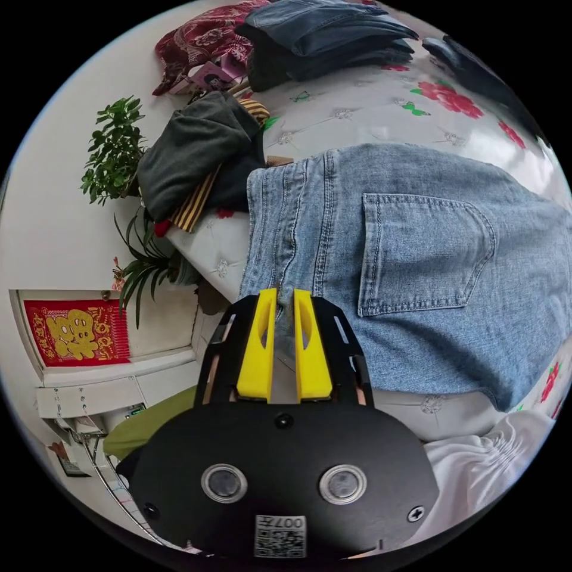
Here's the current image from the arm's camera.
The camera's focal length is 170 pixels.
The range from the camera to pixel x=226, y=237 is 31.6 cm.
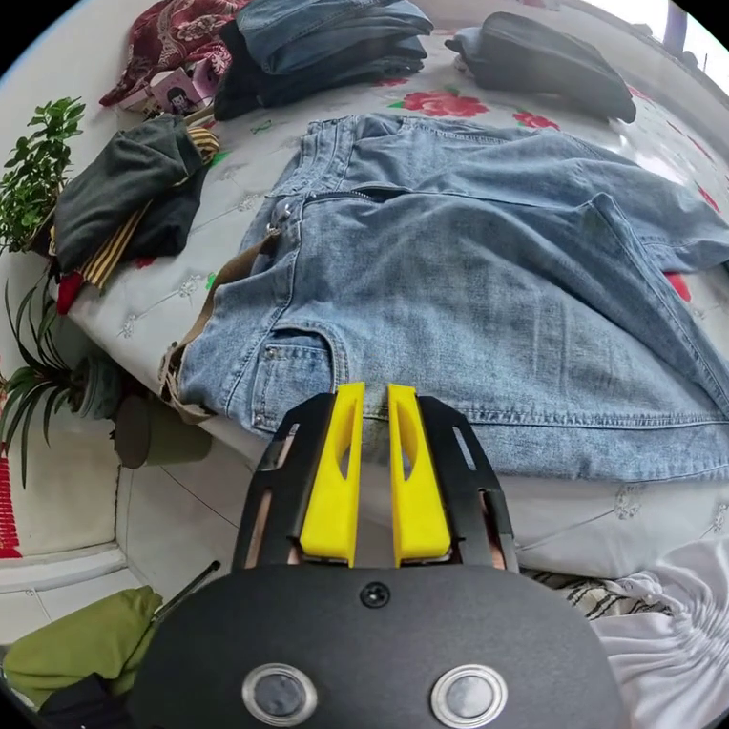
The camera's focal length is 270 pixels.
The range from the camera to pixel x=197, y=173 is 36.6 cm.
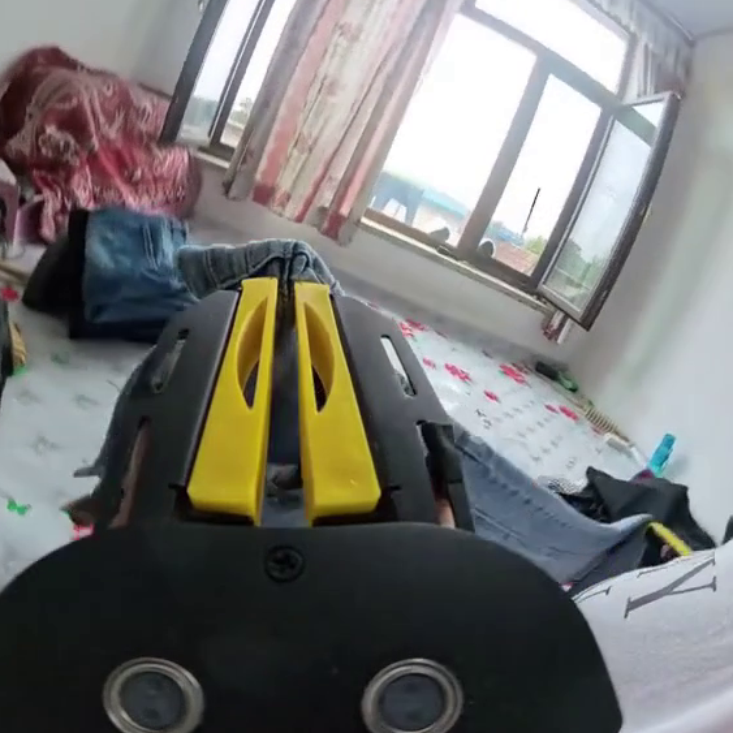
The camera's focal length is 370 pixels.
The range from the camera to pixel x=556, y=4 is 175.0 cm.
